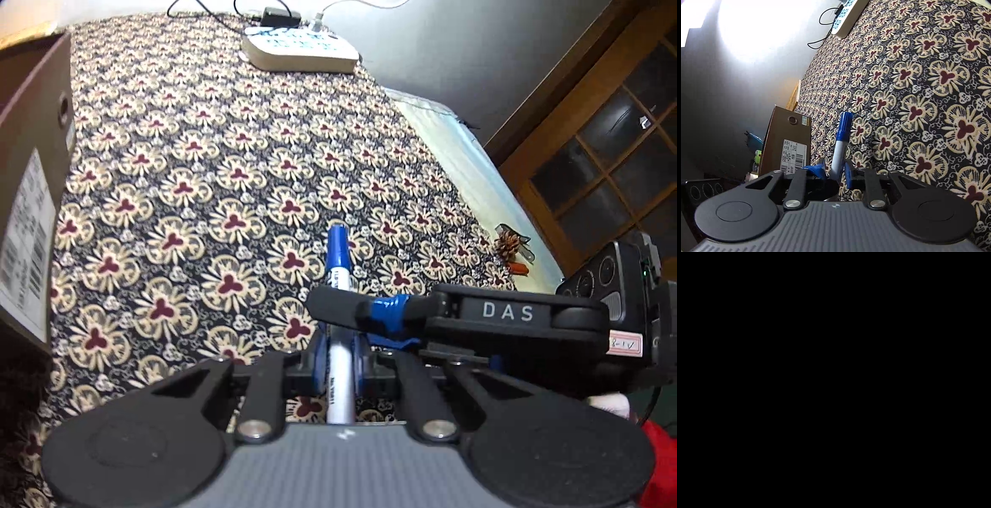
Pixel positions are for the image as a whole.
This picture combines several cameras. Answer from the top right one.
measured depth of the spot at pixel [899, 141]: 0.137 metres
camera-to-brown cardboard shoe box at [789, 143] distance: 0.330 metres
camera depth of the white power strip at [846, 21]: 0.306 metres
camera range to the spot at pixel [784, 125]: 0.347 metres
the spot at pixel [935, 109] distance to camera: 0.107 metres
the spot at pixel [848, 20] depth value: 0.305 metres
